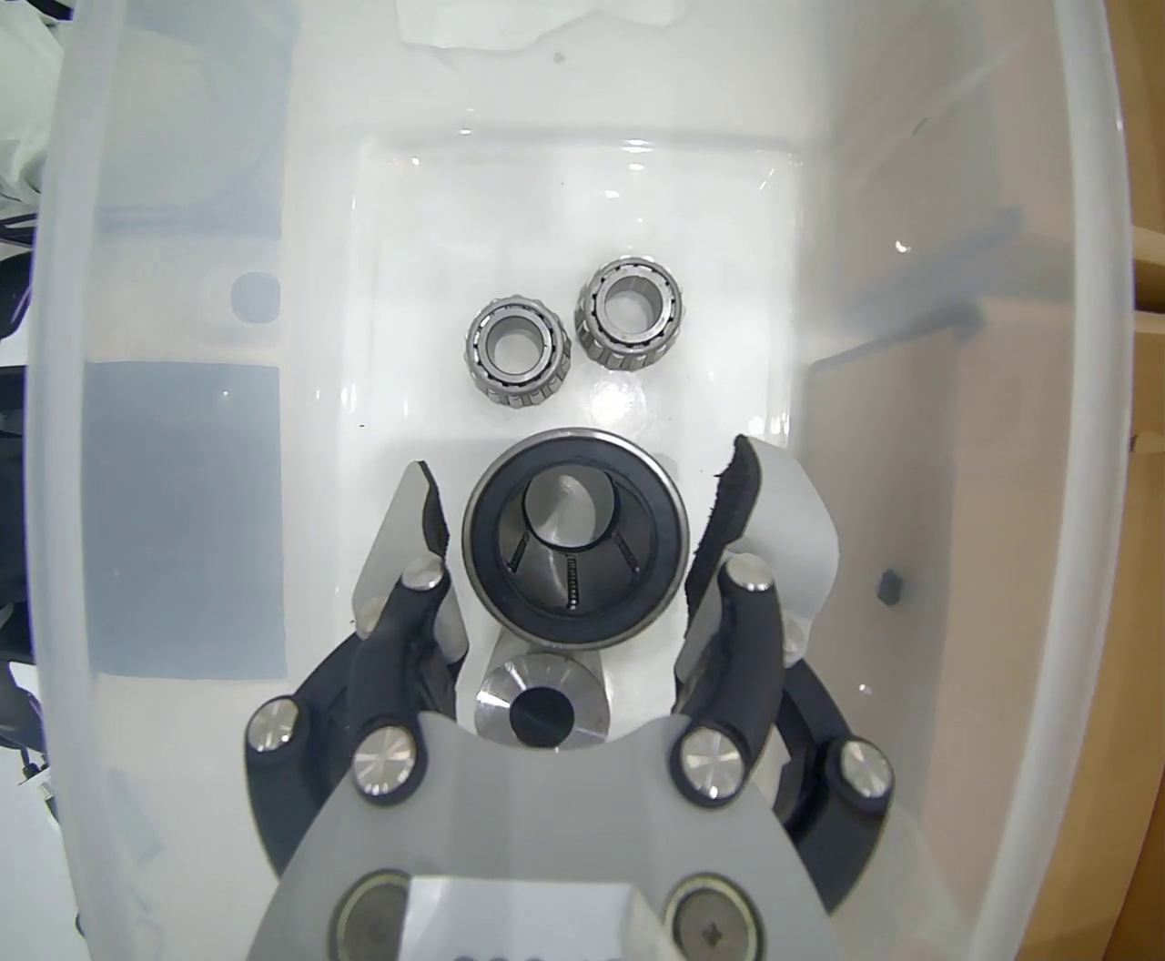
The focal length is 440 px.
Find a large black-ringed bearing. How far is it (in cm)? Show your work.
Location: (637, 581)
Edge pixels: (462, 538), (687, 538)
Size in pixels = 687 − 462 = 225 px
True size ≈ 5.2 cm
Depth = focal length × true size / size in pixels = 440 × 5.2 / 225 = 10.2 cm
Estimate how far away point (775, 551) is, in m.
0.088
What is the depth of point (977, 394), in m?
0.089
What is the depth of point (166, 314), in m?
0.167
